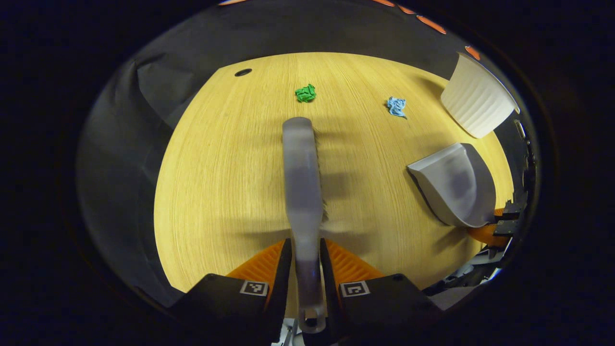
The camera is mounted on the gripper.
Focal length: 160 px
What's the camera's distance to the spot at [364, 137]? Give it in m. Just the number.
0.239

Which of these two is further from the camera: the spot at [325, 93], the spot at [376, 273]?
spot at [325, 93]

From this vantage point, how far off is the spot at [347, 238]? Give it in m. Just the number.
0.178

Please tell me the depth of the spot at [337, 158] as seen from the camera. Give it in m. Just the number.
0.224

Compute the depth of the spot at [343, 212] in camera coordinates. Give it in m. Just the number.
0.192

